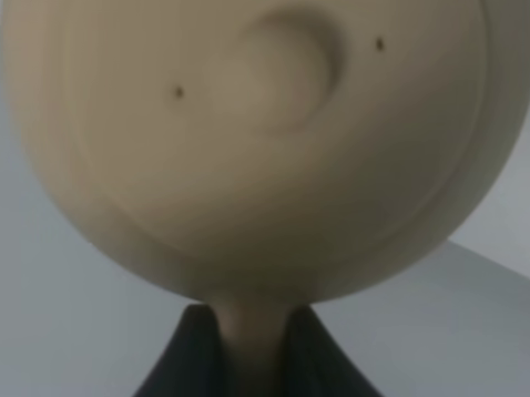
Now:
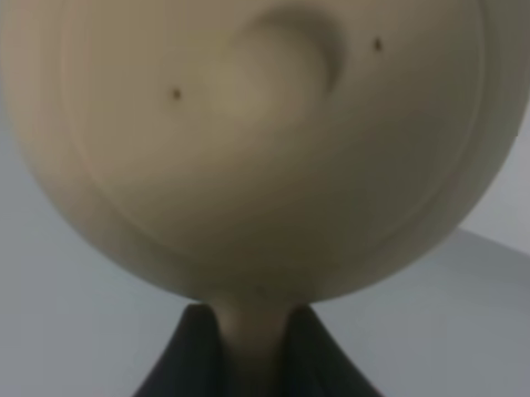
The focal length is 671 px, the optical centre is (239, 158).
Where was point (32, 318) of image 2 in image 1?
out of view
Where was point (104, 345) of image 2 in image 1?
[25, 310]
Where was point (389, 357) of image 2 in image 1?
hidden
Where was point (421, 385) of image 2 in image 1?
hidden
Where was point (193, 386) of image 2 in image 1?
on the gripper
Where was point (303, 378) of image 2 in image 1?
on the gripper
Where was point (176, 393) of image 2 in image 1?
on the gripper
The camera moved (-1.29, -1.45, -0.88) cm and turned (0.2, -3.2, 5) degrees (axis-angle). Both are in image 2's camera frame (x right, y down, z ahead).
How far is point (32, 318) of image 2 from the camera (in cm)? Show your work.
In image 1: out of view, so can't triangulate
Depth ≈ 42.6 cm
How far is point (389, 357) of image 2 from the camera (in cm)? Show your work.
In image 1: hidden, so can't triangulate
Depth ≈ 37.4 cm
